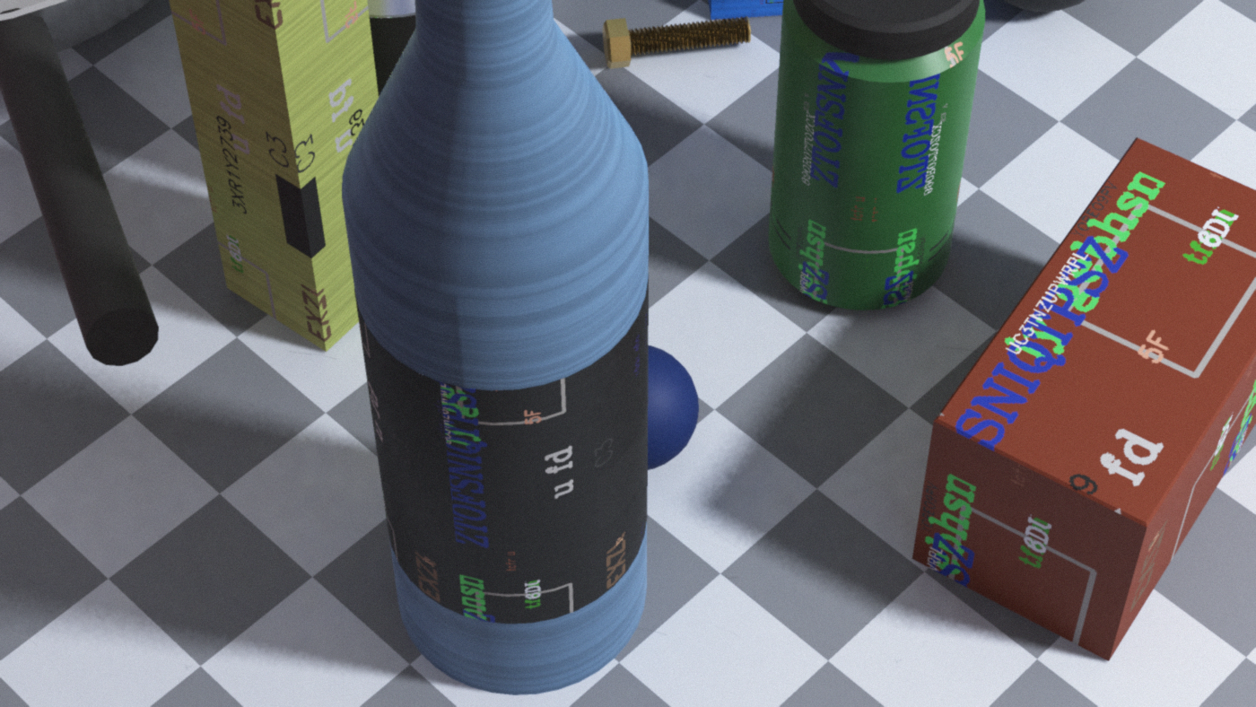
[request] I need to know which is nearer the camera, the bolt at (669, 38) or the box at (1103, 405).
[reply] The box
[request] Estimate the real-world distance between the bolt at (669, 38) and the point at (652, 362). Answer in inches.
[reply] Roughly 6.7 inches
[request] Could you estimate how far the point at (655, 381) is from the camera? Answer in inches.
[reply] Roughly 30.4 inches
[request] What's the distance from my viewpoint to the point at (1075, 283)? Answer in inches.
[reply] Roughly 29.6 inches
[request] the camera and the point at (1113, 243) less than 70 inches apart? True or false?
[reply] True
